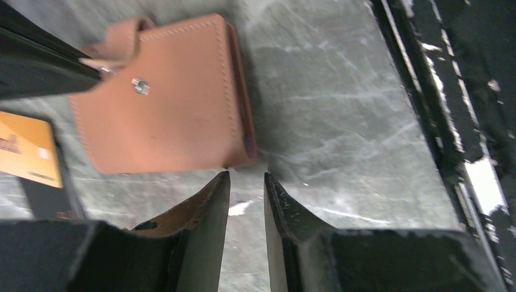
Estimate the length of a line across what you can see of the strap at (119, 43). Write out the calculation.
Physical size ≈ 3.8 cm
Edges: (93, 67), (148, 17)
Size in pixels = √((148 - 93)² + (67 - 17)²) = 74 px
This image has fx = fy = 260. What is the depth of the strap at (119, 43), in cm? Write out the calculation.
Depth = focal length × physical size / size in pixels = 260 × 3.8 / 74 = 13.4 cm
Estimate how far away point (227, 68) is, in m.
0.12
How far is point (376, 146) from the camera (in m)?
0.13
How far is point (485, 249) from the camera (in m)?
0.14
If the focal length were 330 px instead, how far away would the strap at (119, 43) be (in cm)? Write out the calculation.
Depth = focal length × physical size / size in pixels = 330 × 3.8 / 74 = 16.9 cm
